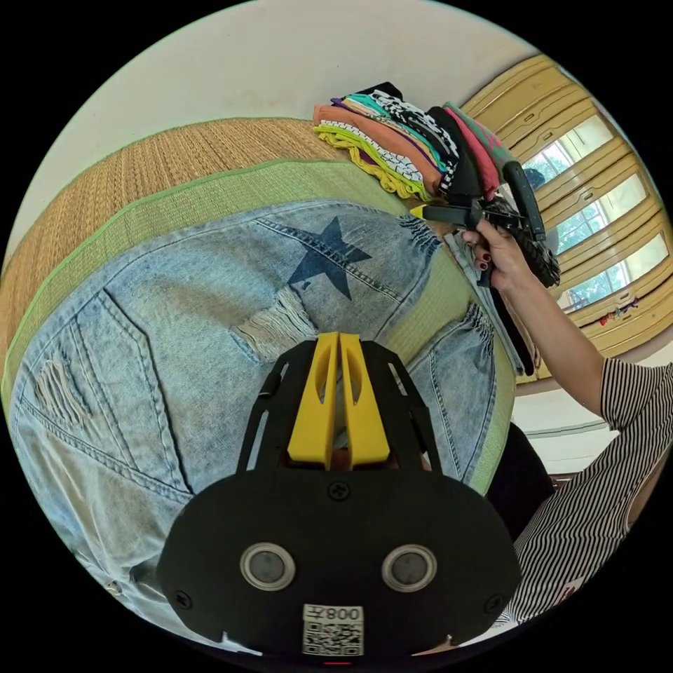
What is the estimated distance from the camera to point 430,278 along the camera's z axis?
0.33 m

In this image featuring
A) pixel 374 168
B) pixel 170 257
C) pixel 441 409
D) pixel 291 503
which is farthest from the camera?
pixel 374 168

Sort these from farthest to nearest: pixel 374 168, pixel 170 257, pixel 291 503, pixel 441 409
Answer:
pixel 374 168 → pixel 441 409 → pixel 170 257 → pixel 291 503

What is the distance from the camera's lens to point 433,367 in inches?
10.17

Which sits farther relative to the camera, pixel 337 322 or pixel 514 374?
pixel 514 374

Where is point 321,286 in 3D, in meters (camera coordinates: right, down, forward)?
(-0.022, -0.066, 0.220)

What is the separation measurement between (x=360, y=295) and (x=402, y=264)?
11.0 cm

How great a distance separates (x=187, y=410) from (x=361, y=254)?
26.9 cm

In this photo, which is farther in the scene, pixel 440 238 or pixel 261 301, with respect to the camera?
pixel 440 238

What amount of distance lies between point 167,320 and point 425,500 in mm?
218

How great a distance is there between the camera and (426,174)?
12.24 inches

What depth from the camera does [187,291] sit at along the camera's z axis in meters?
0.15

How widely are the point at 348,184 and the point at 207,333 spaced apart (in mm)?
361

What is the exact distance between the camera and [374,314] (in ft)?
0.79

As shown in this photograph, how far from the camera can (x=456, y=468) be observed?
0.767 ft

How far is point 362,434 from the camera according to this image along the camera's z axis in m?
0.07

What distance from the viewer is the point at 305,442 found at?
0.213ft

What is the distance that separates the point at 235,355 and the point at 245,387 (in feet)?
0.10

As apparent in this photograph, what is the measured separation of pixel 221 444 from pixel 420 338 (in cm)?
26.8

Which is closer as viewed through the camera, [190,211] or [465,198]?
[190,211]

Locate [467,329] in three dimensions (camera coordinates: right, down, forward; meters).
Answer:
(0.243, -0.027, 0.331)

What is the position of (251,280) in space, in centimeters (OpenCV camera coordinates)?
(-9.2, -6.5, 18.6)

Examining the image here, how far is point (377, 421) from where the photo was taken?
0.07 meters
